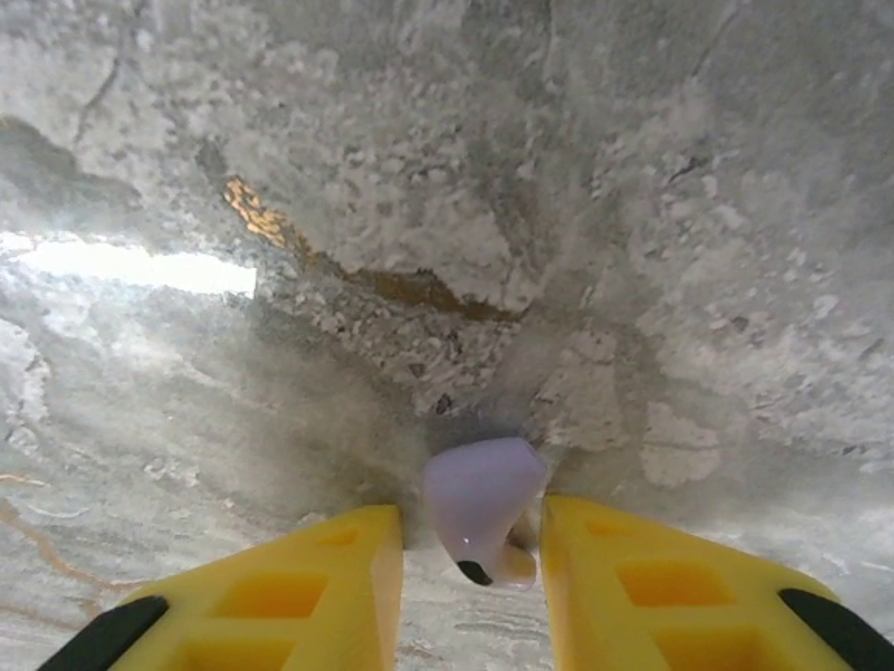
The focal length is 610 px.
Estimate the distance between the fingertips and the small lilac earbud. Report lengths in centimetres. Just the number.

2.0

